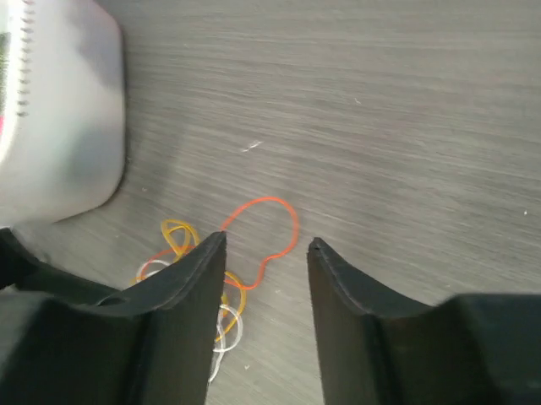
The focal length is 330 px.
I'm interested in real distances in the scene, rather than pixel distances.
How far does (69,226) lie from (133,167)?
15.1 cm

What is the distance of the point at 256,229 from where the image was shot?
0.324 meters

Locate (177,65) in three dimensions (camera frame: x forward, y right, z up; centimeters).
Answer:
(41.4, -11.8, 17.2)

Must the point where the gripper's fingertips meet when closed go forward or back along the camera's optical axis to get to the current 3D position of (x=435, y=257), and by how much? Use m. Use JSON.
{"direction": "forward", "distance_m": 0.095}

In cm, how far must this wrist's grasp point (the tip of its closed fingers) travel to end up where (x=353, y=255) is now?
14.6

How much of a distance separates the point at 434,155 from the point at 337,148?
0.079 m

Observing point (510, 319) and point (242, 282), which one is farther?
point (242, 282)

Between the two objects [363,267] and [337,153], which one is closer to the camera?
[363,267]

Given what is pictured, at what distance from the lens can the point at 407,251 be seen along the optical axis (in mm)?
254

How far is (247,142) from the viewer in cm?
34.4

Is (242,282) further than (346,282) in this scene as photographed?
Yes

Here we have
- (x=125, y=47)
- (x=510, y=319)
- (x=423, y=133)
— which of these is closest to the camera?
(x=510, y=319)

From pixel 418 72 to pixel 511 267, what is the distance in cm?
16.3

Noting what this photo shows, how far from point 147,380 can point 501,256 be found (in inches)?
9.54

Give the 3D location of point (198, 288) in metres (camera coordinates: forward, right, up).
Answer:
(0.096, -0.021, -0.025)

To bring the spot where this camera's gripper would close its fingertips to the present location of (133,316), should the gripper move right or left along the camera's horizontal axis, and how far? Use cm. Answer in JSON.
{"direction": "left", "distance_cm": 1.9}

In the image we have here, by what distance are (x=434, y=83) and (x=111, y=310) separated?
281 mm

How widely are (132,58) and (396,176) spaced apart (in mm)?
399

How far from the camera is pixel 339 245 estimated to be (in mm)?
281

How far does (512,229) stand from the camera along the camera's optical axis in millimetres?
224

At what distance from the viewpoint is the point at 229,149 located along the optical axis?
354 millimetres

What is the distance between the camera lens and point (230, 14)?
382 millimetres

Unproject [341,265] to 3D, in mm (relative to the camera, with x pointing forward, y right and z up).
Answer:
(105, 22, -20)

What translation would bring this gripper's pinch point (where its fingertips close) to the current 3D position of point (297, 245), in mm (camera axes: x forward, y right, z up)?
(151, 26, -21)

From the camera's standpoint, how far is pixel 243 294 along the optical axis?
1.051 feet

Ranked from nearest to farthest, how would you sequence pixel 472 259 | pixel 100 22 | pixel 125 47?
1. pixel 472 259
2. pixel 100 22
3. pixel 125 47

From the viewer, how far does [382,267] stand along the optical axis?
10.30 inches
